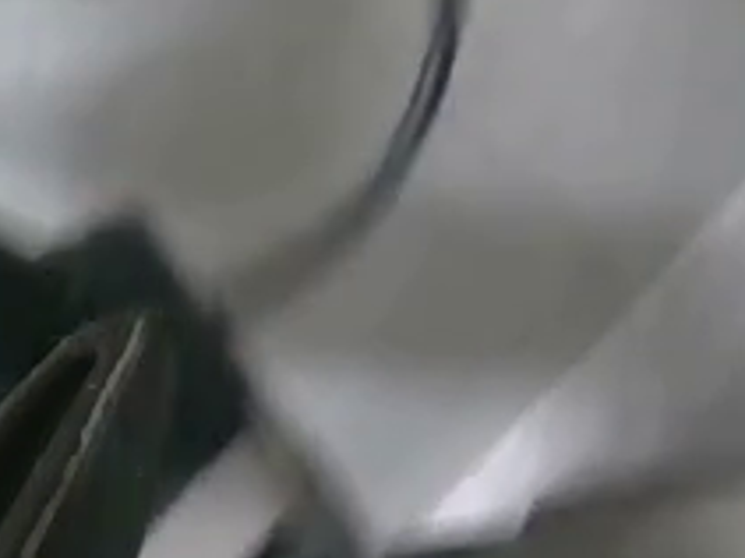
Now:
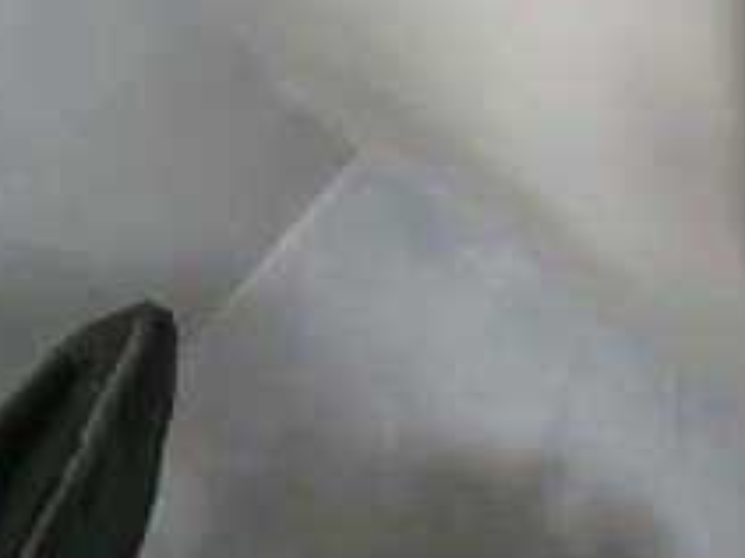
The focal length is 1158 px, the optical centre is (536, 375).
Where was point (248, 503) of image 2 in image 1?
[700, 433]
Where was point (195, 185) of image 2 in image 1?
[674, 106]
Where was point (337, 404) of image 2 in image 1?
out of view
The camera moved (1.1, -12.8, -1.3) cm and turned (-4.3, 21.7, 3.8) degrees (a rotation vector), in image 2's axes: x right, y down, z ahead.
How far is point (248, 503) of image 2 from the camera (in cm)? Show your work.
Match in image 1: (700, 433)
Lens distortion: small
With the camera's turn undone = (700, 433) rotated by (4.3, -21.7, -3.8) degrees = (256, 349)
Disparity in y = 349 − 503 = -154 px
Pixels from centre = 349 − 375 = -26 px
Depth = (focal length × move down − pixels from centre × move ahead) / disparity = (1158 × (-12.8) − (-26) × (-1.3)) / (-154) = (-14822.4 − 33.8) / (-154) = -14856.2 / (-154) = 96.5 cm
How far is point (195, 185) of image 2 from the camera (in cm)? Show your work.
Match in image 1: (674, 106)
Lens distortion: small
With the camera's turn undone = (674, 106) rotated by (4.3, -21.7, -3.8) degrees = (203, 8)
Disparity in y = 8 − 185 = -177 px
Pixels from centre = 8 − 375 = -367 px
Depth = (focal length × move down − pixels from centre × move ahead) / disparity = (1158 × (-12.8) − (-367) × (-1.3)) / (-177) = (-14822.4 − 477.1) / (-177) = -15299.5 / (-177) = 86.4 cm
